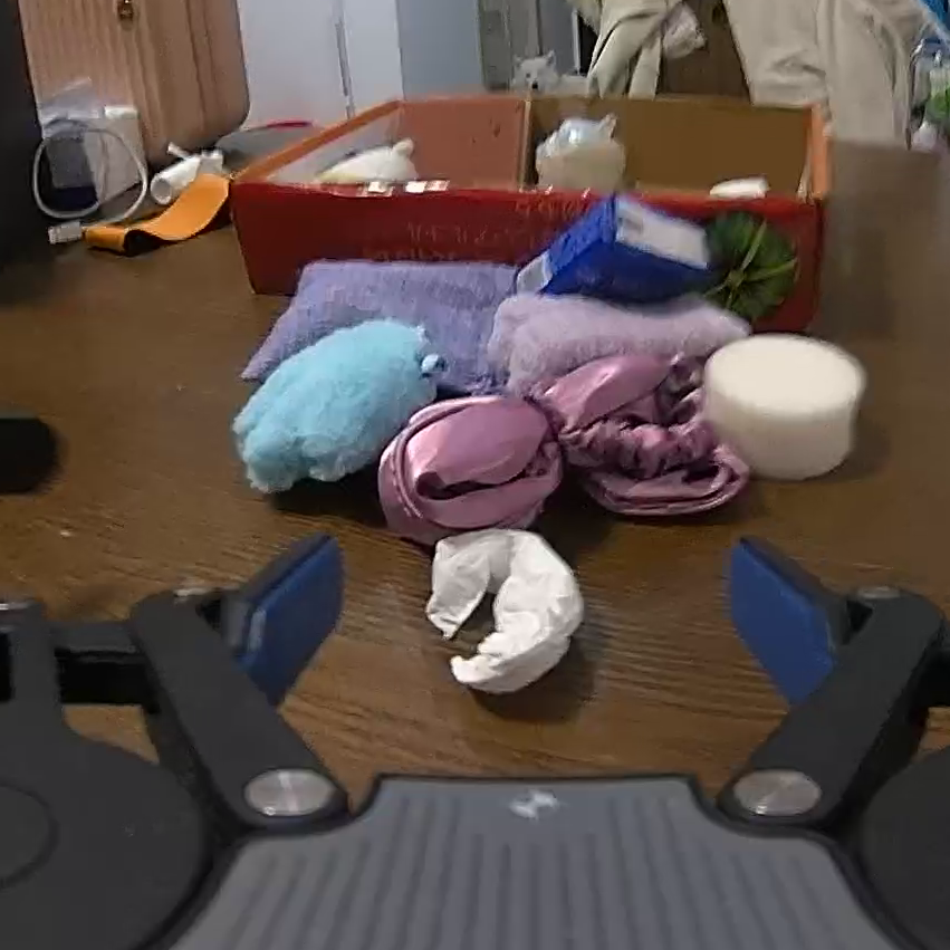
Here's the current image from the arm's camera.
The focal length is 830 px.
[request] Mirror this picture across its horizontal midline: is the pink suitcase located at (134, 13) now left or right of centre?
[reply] left
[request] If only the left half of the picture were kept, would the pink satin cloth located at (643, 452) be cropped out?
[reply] yes
